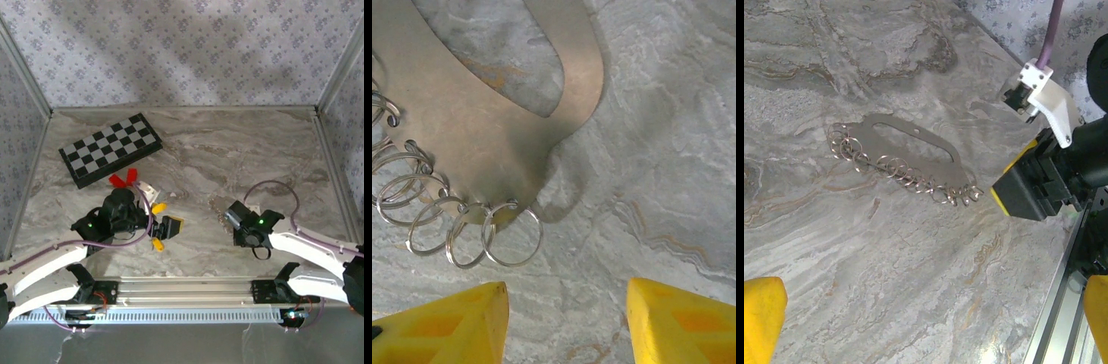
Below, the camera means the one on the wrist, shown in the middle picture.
Range to the point at (651,79) in millimeters? Answer: 105
What's the z-distance of the point at (644,52) from the camera in millimeters? Answer: 103
Check whether the distance from the camera to the point at (601,254) exceeds 80 millimeters. Answer: Yes.
Report the depth value at the point at (708,256). Give it in millimeters. Answer: 114
Looking at this photo, what's the depth of the point at (436,17) in millimeters? Answer: 102
What is the distance between the camera and the point at (704,63) in millimeters? Answer: 104
Estimate how far the point at (644,52) lies from the point at (436,17) in the physical scene. Give it in millimeters. Answer: 73
